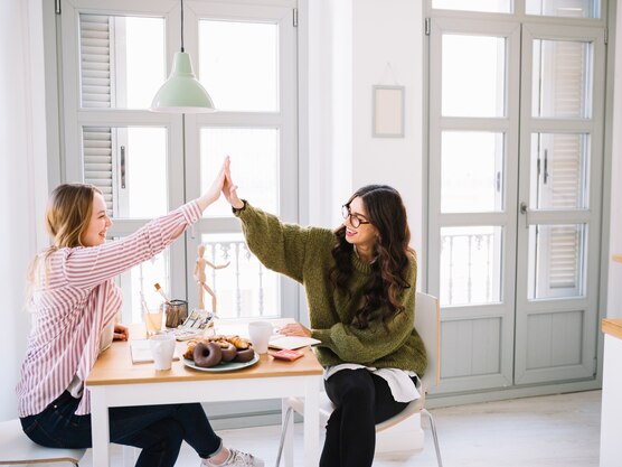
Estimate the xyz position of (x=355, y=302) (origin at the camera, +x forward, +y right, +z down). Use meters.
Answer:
(2.38, 0.17, 0.26)

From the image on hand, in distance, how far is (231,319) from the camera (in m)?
3.39

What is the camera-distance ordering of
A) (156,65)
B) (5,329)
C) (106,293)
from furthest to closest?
(156,65), (5,329), (106,293)

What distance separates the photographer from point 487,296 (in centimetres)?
372

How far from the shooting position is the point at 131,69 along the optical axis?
3.17 metres

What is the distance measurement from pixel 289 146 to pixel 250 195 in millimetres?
336

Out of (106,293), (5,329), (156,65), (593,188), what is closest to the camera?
(106,293)

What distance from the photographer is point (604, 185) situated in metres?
3.81

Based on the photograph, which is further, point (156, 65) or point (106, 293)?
point (156, 65)

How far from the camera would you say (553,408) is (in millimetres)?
3614

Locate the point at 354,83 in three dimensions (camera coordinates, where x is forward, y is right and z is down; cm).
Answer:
(311, 21, -73)

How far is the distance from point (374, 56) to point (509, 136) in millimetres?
1007

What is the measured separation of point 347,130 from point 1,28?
1.59 m

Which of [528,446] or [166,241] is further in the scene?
[528,446]

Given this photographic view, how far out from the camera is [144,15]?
3136mm

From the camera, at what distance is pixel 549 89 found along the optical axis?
3735 millimetres

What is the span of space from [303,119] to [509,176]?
4.05 ft

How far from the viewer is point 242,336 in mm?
2251

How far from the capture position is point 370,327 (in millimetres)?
2292

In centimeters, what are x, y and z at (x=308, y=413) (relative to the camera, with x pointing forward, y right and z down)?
(190, -1, 54)

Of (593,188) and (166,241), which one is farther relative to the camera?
(593,188)

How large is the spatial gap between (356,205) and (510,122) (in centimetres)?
166

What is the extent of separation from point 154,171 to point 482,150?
183cm
